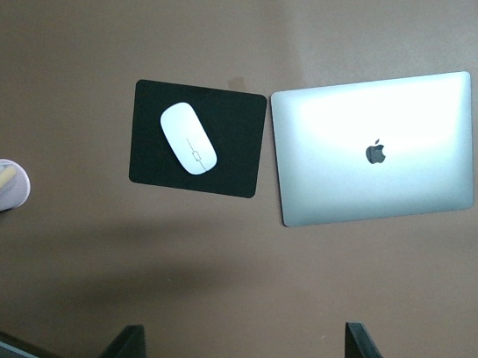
### How far does the laptop at column 381, row 148 sit from the gripper fingertips?
Roughly 434 mm.

